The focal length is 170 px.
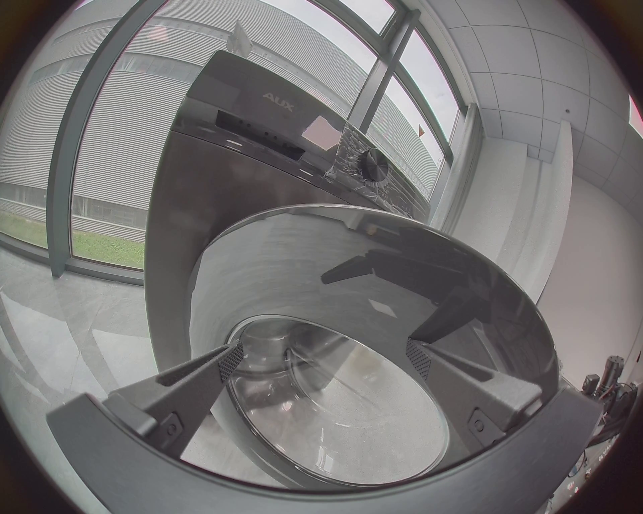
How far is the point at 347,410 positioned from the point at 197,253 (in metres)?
0.805

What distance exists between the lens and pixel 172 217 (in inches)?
6.69

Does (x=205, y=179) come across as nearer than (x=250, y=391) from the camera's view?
Yes

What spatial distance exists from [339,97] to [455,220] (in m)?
1.935

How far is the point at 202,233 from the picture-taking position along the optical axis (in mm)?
198

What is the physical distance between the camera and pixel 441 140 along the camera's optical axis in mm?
1441

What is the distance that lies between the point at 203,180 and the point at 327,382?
0.773 m

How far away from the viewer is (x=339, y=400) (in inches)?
24.44

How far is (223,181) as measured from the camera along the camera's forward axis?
18.4 centimetres

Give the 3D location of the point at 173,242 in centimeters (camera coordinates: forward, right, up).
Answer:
(18.1, -18.9, 1.9)

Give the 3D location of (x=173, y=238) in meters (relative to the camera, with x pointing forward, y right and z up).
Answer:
(0.180, -0.187, 0.024)

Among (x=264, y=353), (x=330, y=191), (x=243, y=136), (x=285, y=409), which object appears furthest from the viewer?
(x=285, y=409)

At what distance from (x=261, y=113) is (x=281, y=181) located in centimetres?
9.0

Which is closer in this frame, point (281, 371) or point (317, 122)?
point (317, 122)

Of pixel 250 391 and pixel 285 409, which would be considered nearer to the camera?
pixel 250 391

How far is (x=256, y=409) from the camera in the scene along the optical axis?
457mm

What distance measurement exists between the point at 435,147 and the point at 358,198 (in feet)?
6.931

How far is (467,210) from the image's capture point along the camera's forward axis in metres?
1.778

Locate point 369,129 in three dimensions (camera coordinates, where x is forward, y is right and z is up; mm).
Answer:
(954, 317, 830)

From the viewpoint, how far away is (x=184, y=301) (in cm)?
21.5

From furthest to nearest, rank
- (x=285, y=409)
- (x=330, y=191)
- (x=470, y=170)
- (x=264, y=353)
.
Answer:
(x=470, y=170)
(x=285, y=409)
(x=264, y=353)
(x=330, y=191)

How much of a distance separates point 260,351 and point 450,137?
2636 mm

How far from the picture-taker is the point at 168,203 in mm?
161
